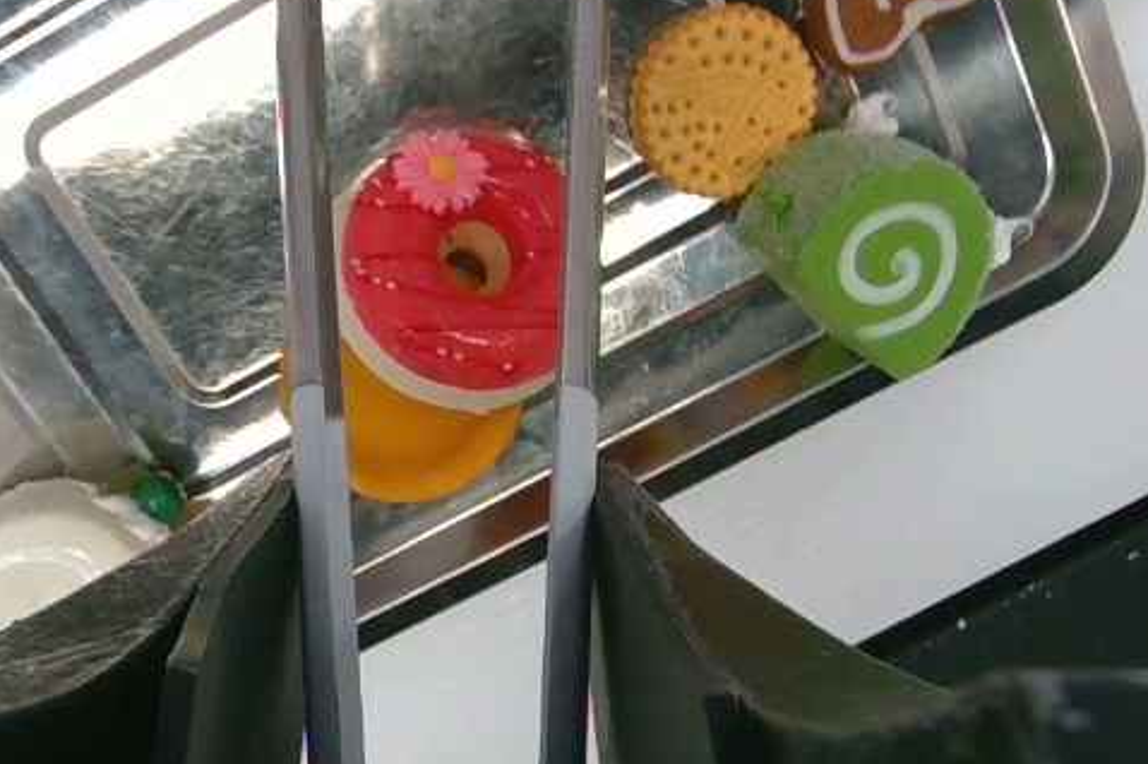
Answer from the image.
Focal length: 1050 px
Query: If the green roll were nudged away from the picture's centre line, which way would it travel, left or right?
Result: Right.
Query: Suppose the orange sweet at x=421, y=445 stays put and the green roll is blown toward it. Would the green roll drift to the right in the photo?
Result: No.
